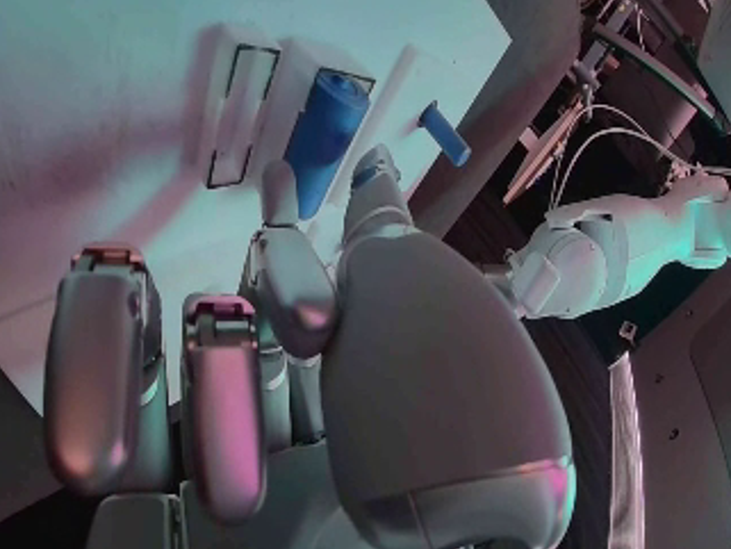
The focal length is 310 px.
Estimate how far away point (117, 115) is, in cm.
8.5
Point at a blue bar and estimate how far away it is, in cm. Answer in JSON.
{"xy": [324, 126], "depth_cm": 12.4}
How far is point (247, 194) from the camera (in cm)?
16.5
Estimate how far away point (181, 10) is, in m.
0.08
